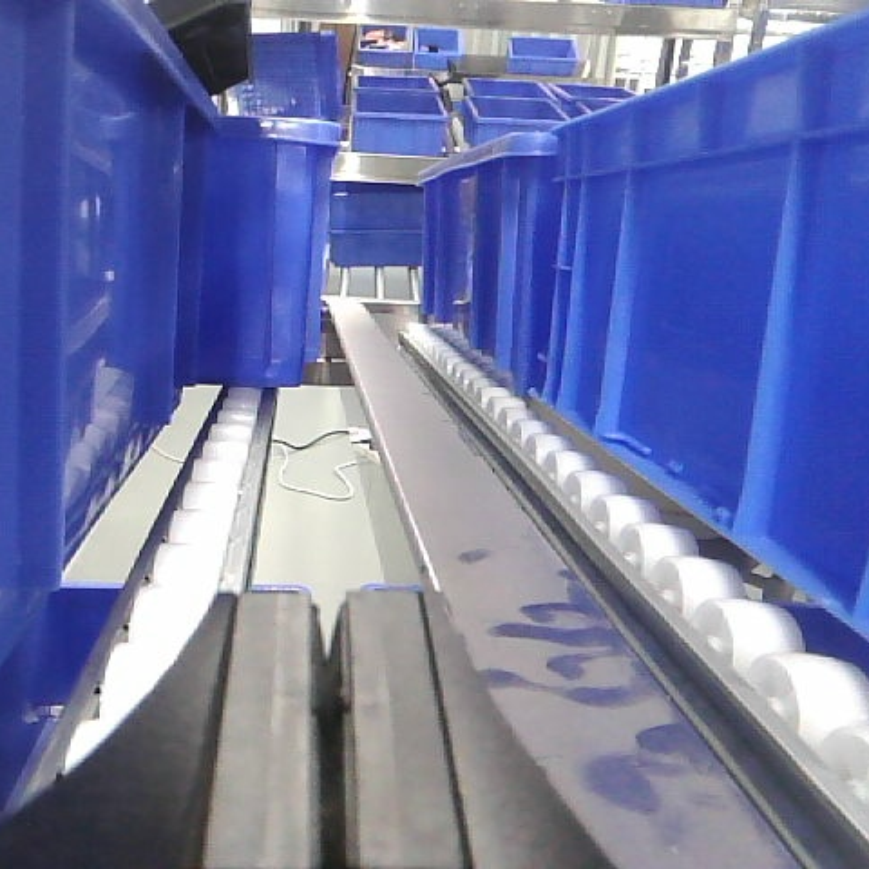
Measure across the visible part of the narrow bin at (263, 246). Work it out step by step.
Physical size ~ 16.9 cm
Opposite edges: (250, 385), (276, 120)
Apparent size = sqrt((276 - 250)**2 + (385 - 120)**2) = 266 px
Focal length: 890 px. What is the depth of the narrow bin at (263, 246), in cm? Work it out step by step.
Depth = focal length * physical size / apparent size = 890 * 16.9 / 266 = 56.5 cm
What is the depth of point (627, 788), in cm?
20.9
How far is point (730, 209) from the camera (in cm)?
33.1
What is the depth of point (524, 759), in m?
0.077
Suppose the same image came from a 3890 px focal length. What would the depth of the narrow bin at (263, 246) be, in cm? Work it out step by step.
Depth = focal length * physical size / apparent size = 3890 * 16.9 / 266 = 247.1 cm
